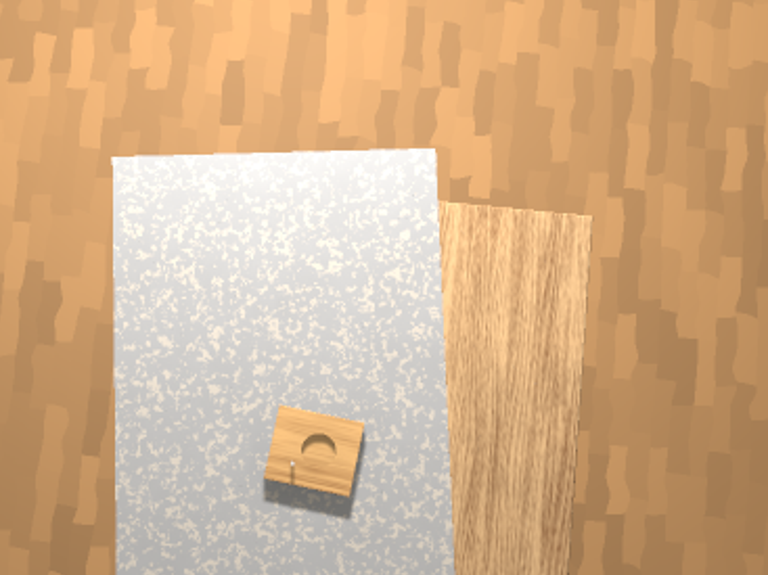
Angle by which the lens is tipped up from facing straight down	11°
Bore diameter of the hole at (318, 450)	1.6 inches
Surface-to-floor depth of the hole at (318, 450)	0.3 inches
